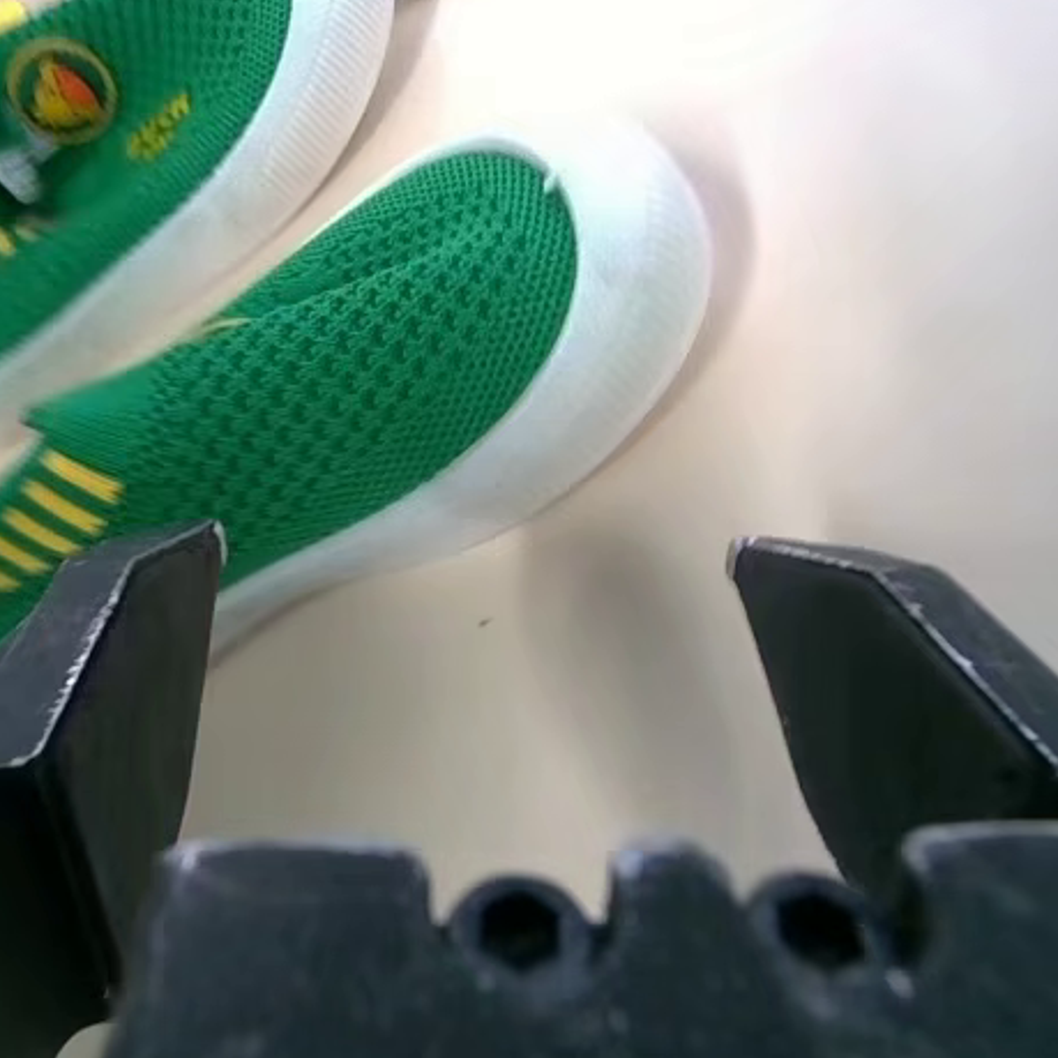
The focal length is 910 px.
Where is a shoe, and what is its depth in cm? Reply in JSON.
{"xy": [61, 185], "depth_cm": 21.2}
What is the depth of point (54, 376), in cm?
19.9
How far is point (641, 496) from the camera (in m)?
0.137
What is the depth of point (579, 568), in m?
0.138
